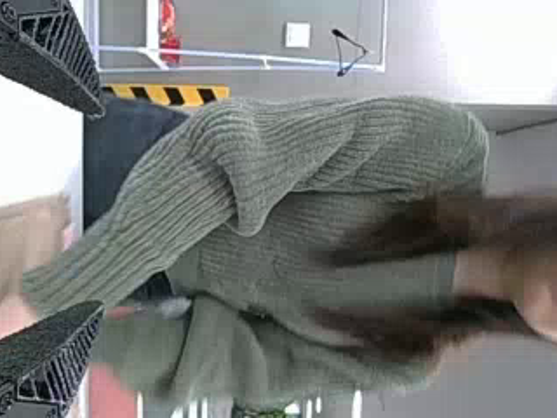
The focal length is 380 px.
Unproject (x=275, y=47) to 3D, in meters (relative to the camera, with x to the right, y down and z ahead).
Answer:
(-0.016, -0.865, 2.019)

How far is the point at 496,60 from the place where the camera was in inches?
79.24

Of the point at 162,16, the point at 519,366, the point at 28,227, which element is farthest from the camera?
the point at 519,366

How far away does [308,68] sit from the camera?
6.601 ft

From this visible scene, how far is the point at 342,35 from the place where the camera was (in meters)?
1.91

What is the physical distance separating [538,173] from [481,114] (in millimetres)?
562

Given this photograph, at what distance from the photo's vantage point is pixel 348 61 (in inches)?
79.38

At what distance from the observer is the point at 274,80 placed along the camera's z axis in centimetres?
202.3

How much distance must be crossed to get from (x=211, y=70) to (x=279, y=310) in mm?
1763

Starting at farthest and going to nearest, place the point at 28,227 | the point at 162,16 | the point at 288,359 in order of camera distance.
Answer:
the point at 162,16, the point at 288,359, the point at 28,227

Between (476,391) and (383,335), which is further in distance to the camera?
(476,391)

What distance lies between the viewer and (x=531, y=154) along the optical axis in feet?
8.15

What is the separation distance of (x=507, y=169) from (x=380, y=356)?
8.890 ft

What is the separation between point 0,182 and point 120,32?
2.00 m

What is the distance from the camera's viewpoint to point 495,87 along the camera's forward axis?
202.6 cm

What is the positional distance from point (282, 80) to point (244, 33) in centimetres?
33.0

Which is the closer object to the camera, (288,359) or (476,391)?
(288,359)

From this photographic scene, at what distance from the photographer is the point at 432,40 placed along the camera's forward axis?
2.00 meters

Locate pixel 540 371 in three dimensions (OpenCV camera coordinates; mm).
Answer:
(1548, 966, 2331)

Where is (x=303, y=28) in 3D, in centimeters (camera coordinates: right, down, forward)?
(13.1, -95.4, 199.5)

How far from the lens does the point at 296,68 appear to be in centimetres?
201.1

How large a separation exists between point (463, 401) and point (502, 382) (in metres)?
0.64

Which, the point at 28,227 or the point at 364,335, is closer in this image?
the point at 28,227
